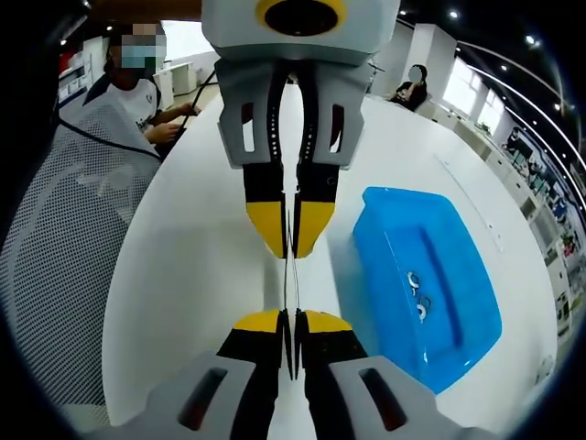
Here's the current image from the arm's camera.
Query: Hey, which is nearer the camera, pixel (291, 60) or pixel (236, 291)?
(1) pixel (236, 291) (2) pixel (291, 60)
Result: 2
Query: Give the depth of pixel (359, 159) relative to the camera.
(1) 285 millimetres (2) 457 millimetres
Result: 1
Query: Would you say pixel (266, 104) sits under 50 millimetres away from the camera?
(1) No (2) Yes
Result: 1
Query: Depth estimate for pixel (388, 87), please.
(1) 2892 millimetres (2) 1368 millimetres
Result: 1
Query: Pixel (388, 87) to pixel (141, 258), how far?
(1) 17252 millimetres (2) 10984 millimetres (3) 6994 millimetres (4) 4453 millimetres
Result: 4
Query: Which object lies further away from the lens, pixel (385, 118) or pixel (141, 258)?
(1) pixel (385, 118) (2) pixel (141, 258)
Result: 1
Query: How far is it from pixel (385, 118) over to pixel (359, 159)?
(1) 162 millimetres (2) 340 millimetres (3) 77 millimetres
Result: 2
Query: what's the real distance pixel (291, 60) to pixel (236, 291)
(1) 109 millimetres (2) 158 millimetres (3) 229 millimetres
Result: 2
